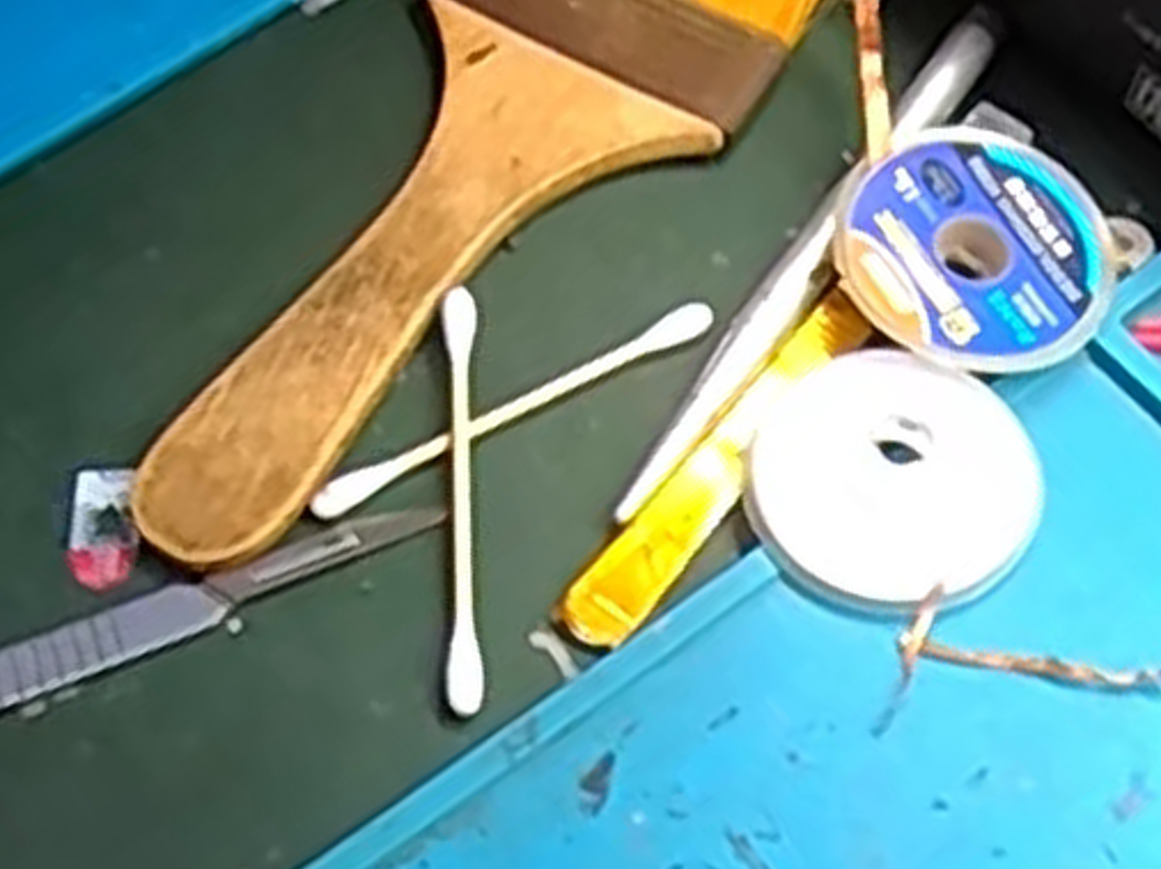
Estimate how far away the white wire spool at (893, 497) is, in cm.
26.1
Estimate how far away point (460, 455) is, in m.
0.26
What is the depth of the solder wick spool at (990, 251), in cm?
27.8
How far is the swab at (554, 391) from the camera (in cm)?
27.1
